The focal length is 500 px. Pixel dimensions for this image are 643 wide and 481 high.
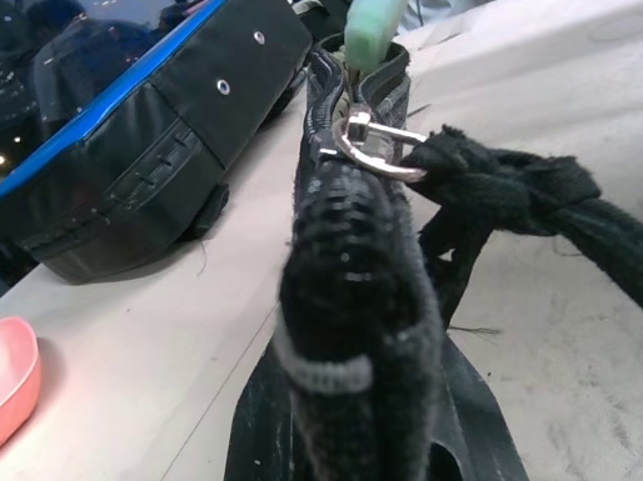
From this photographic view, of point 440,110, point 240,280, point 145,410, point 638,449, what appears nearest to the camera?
point 638,449

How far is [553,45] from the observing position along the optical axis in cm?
40.9

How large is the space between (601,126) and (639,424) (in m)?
0.193

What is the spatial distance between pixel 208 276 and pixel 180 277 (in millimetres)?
34

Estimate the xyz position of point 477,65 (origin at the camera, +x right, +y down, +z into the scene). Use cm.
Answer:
(13.8, -15.5, 45.1)

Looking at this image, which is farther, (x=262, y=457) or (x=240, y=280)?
(x=240, y=280)

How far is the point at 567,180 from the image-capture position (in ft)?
0.244

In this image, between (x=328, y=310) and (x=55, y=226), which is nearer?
(x=328, y=310)

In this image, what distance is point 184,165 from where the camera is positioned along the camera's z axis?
0.401 metres

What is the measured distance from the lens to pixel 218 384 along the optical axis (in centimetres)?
25.8

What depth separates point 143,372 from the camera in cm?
30.3

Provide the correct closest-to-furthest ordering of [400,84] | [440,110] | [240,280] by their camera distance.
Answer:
[400,84] → [240,280] → [440,110]

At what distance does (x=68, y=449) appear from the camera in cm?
27.4

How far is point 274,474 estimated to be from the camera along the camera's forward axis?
0.061m

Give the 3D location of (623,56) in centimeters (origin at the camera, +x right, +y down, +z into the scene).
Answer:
(20.1, -12.3, 34.0)

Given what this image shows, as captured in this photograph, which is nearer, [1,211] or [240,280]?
[240,280]

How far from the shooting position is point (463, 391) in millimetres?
70

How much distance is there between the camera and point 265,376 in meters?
0.071

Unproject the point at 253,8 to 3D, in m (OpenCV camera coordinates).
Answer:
(-0.071, -0.243, 0.523)

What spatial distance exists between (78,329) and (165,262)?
3.56 inches

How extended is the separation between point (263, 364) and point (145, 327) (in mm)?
303

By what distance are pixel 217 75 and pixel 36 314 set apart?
0.942ft
